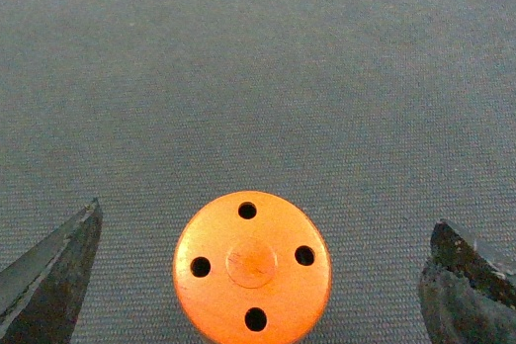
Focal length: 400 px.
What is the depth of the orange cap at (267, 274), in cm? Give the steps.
Actual size ≈ 4.2 cm
Edge pixels: (174, 276), (330, 273)
Size in pixels = sqrt((330 - 174)^2 + (276 - 273)^2) = 156 px
Depth = focal length * actual size / size in pixels = 400 * 4.2 / 156 = 10.8 cm
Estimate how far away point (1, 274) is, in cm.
7.6
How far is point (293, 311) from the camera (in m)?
0.10
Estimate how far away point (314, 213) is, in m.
0.20
